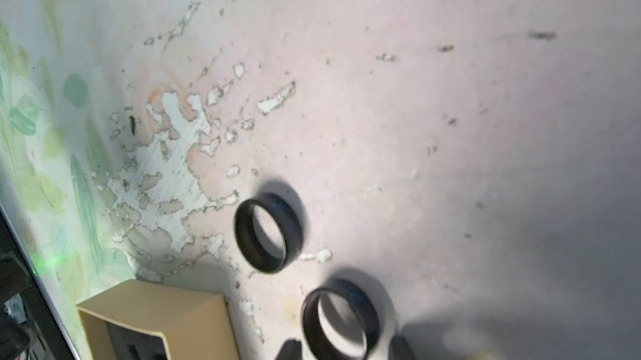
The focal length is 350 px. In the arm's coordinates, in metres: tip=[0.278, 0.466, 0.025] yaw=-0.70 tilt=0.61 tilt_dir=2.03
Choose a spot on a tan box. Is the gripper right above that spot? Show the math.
Tan box: pixel (185, 317)
Going straight down, the gripper lands at: (354, 333)
Gap right in the image ≈ -0.061 m
Gap up in the image ≈ -0.011 m (measured parallel to the ground, though from here the point appears above the landing spot)
Image right, in the arm's axes = (cos(yaw), sin(yaw)) = (cos(-0.70), sin(-0.70)) = (0.765, -0.644)
Image up, in the arm's axes = (-sin(yaw), cos(yaw)) = (0.644, 0.765)
Move = gap right × image right + gap up × image up = -0.061 × (0.765, -0.644) + (-0.011) × (0.644, 0.765) = (-0.054, 0.031) m
Goal = tip + move = (0.278, 0.466) + (-0.054, 0.031) = (0.224, 0.497) m
Distance to move = √((-0.054)² + 0.031²) = 0.062 m
Lined up (within 0.02 m)? 0.062 ≥ 0.02, so no
